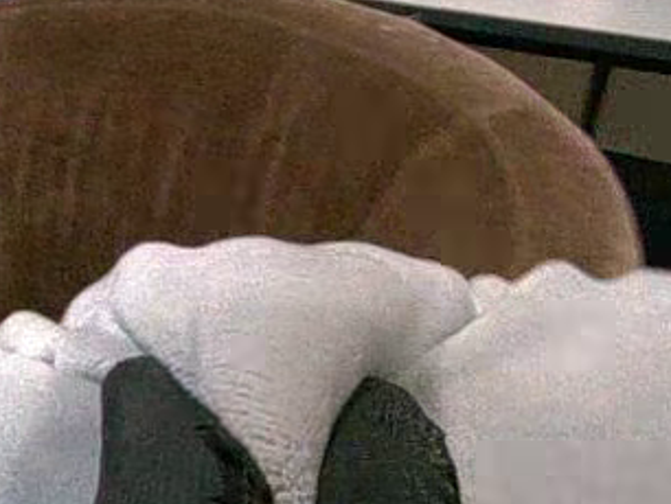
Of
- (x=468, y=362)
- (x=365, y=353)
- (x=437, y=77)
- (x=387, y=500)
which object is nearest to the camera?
(x=387, y=500)

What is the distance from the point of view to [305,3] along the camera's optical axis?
0.79m

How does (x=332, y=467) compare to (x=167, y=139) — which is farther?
(x=167, y=139)

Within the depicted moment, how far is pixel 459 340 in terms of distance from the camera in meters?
0.12

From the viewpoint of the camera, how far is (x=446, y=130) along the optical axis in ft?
2.14

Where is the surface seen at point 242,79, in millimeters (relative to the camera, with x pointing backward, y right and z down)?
(-752, -79, -142)

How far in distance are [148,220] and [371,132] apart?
0.21m

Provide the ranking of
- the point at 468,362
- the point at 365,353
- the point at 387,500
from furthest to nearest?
the point at 468,362 > the point at 365,353 > the point at 387,500

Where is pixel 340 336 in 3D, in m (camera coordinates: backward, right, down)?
(-0.087, 0.000, 0.008)

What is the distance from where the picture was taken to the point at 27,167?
2.628 feet

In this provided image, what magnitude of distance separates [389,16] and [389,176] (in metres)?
0.18

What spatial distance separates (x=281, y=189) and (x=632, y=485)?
0.61 m

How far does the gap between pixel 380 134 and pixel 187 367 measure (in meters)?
0.60

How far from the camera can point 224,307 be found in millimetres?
85

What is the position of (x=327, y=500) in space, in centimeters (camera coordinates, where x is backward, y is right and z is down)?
(-6.8, -0.1, 1.9)

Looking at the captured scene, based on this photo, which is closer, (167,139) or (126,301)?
(126,301)

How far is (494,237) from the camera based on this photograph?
0.57 meters

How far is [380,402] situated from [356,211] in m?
0.59

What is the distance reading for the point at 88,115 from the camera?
789mm

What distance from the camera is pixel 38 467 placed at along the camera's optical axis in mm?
98

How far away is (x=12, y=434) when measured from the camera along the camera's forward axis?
0.10 meters

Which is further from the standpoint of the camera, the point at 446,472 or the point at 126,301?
the point at 126,301

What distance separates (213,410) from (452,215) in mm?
529
